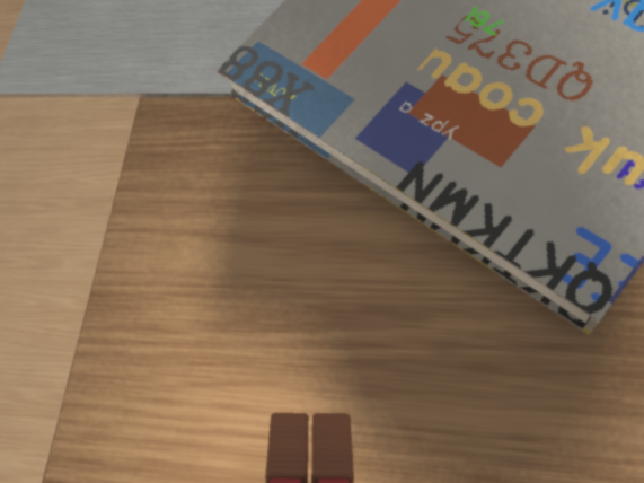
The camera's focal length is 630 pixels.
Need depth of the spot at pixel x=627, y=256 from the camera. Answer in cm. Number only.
16.1

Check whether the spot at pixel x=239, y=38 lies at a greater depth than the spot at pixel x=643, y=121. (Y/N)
Y

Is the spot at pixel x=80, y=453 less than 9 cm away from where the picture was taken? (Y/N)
N

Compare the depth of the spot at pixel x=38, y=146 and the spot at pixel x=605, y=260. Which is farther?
spot at pixel x=38, y=146

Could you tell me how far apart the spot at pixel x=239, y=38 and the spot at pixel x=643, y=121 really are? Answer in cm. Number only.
14.0

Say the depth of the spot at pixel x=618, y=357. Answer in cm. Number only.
16.7

